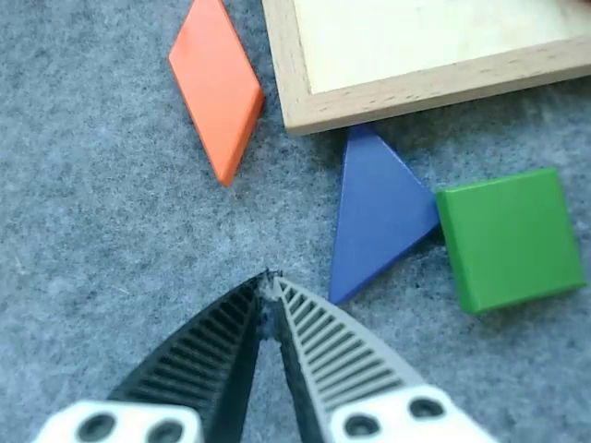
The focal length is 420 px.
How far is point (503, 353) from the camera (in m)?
0.124
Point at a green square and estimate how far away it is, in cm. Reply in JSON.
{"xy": [511, 238], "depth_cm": 11.2}
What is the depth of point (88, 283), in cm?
15.2
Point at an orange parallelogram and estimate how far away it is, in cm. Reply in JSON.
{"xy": [218, 87], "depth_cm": 13.7}
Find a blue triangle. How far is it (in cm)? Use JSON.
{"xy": [379, 217], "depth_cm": 12.5}
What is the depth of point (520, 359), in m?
0.123
